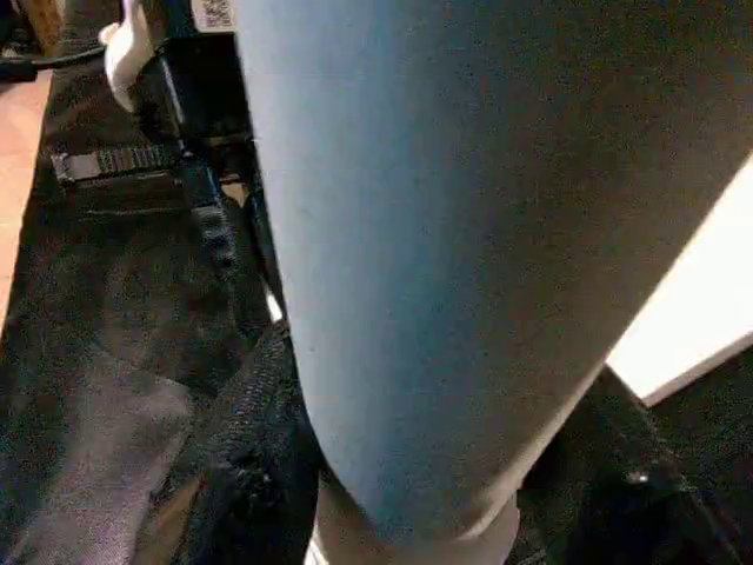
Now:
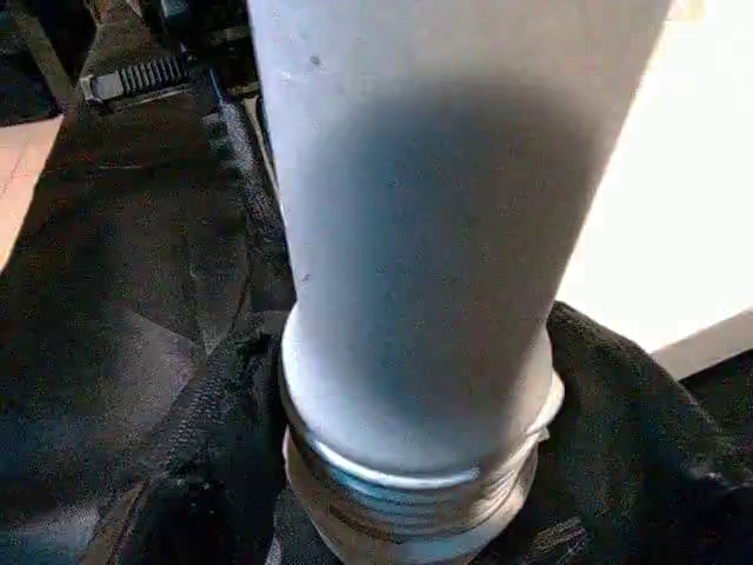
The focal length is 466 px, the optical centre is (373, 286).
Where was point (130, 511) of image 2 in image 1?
on the gripper
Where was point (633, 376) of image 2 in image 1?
on the gripper
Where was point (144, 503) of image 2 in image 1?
on the gripper
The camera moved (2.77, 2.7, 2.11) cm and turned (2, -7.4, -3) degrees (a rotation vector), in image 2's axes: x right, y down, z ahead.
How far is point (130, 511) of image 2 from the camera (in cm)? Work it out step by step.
Match in image 1: it moves with the camera, so can't triangulate
Depth by eye ≈ 5.2 cm
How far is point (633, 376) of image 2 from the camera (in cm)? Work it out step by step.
Match in image 1: it moves with the camera, so can't triangulate
Depth by eye ≈ 7.0 cm
